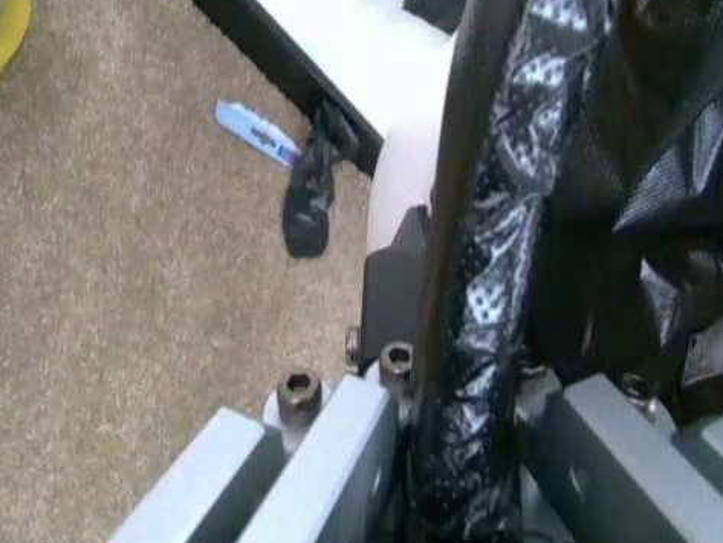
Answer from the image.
pixel (283,155) vs pixel (69,318) nearer camera:
pixel (69,318)
camera depth of pixel (113,58) (m):
0.41
foreground pick, pixel (239,234) vs pixel (17,2):
pixel (17,2)
pixel (142,77) depth value (m):
0.42
dist pixel (283,155) to pixel (17,2) (m):
0.25
estimated depth of pixel (205,71) (m):
0.47
Euclidean pixel (113,58)–pixel (205,71) (m):
0.08
